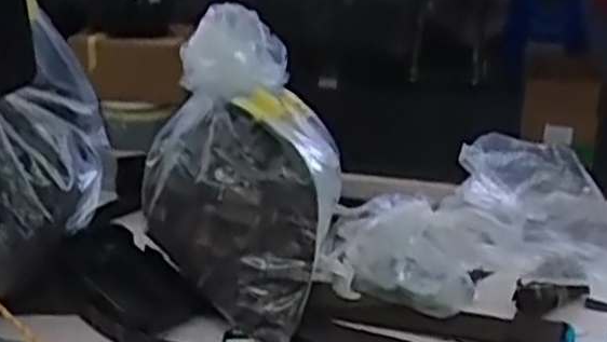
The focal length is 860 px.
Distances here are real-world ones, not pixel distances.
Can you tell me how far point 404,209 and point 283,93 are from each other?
0.116 meters

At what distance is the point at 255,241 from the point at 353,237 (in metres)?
0.108

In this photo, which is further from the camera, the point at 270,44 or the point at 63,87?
the point at 63,87

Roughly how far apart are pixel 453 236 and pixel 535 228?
63mm

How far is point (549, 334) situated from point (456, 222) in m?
0.097

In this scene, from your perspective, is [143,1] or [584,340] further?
[143,1]

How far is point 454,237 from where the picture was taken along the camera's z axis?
1.911 feet

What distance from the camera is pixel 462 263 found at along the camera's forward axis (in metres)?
0.580

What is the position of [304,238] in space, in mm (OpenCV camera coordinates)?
(0, 42, 530)

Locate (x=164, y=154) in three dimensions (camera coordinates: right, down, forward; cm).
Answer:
(-9.0, -1.0, 56.5)

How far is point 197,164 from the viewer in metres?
0.546

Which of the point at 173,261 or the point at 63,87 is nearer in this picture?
the point at 173,261

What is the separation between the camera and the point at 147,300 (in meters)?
0.587

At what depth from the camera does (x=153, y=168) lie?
0.580 metres

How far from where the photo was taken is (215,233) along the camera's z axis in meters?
0.539

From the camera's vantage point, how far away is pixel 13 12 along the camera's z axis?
0.457m

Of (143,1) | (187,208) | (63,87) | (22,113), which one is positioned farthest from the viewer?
(143,1)

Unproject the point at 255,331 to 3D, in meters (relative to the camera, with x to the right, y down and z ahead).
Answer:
(-0.030, 0.100, 0.536)

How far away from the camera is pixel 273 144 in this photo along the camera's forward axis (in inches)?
21.91

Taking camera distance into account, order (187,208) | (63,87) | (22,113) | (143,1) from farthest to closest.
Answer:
(143,1), (63,87), (22,113), (187,208)

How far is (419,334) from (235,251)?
12.9 cm

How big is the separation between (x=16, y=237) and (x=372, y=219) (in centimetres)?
23.7

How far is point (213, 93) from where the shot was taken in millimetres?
579
